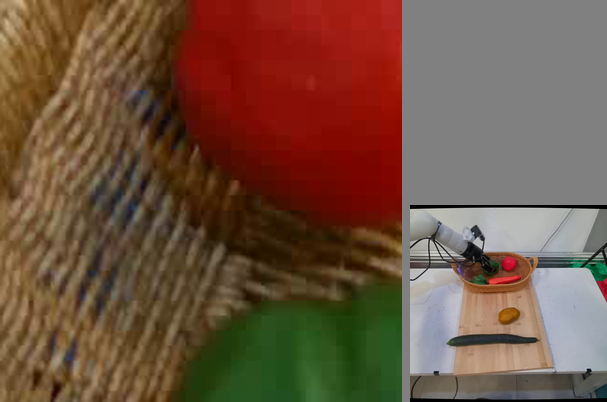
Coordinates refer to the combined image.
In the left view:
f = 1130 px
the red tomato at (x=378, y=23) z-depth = 20.2 centimetres
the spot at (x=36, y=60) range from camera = 21.4 centimetres
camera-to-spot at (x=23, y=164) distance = 21.7 centimetres
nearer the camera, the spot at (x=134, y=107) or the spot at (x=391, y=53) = the spot at (x=391, y=53)
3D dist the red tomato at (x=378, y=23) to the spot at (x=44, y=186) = 7.1 centimetres
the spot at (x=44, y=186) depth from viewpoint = 22.2 centimetres
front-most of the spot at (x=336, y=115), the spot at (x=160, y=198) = the spot at (x=336, y=115)
